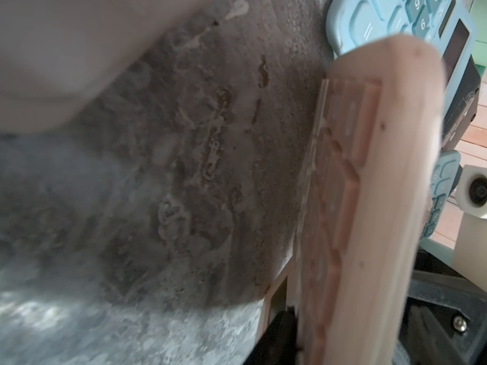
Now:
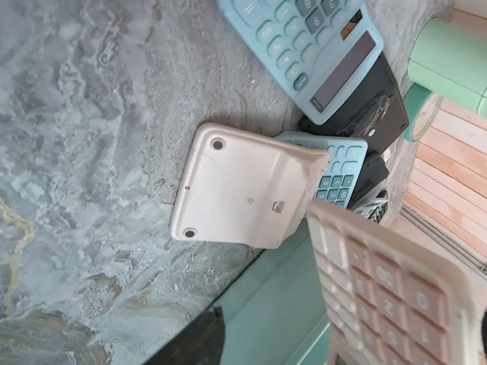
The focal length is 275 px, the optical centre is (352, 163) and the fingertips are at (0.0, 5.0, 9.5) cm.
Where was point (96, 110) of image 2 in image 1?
[205, 242]
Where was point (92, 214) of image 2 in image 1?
[210, 364]
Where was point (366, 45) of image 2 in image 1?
[460, 37]
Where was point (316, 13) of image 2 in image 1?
[423, 14]
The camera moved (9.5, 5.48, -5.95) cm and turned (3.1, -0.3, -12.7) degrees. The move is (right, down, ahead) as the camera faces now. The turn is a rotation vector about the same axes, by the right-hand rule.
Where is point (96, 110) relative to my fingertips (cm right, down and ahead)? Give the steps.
In image 1: (205, 242)
Lens distortion: small
With the camera's turn undone = (205, 242) rotated by (-3.1, 0.3, 12.7) degrees = (189, 223)
Shift in y = 223 − 110 = 113 px
Pixels from centre = 223 − 163 = 60 px
Depth = (focal length × move down − pixels from centre × move ahead) / shift = (275 × 5.48 − 60 × (-5.95)) / 113 = (1507 − (-357)) / 113 = 1864 / 113 = 16.5 cm
Right of the camera ≈ -15.4 cm
Down from the camera ≈ -3.0 cm
Offset = (right, down, depth) − fingertips = (-15.4, -3.0, 16.5) − (0.0, 5.0, 9.5) = (-15.4, -8.0, 7.0) cm
If I closed now, would that point be between the fingertips? no
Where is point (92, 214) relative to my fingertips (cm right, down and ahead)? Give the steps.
In image 1: (210, 364)
Lens distortion: small
With the camera's turn undone = (210, 364) rotated by (-3.1, 0.3, 12.7) degrees = (163, 349)
Shift in y = 349 − 214 = 135 px
Pixels from centre = 349 − 163 = 186 px
Depth = (focal length × move down − pixels from centre × move ahead) / shift = (275 × 5.48 − 186 × (-5.95)) / 135 = (1507 − (-1106.7)) / 135 = 2613.7 / 135 = 19.4 cm
Right of the camera ≈ -18.4 cm
Down from the camera ≈ 3.4 cm
Offset = (right, down, depth) − fingertips = (-18.4, 3.4, 19.4) − (0.0, 5.0, 9.5) = (-18.4, -1.6, 9.9) cm
If I closed now, would that point be between the fingertips? no
